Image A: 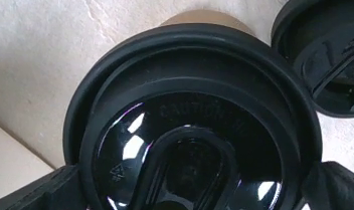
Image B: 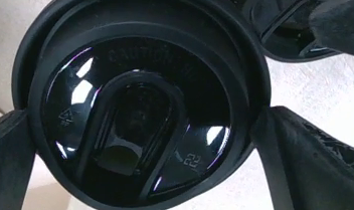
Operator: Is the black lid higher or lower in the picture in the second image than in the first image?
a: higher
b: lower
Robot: a
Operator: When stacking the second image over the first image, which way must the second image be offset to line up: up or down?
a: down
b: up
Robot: a
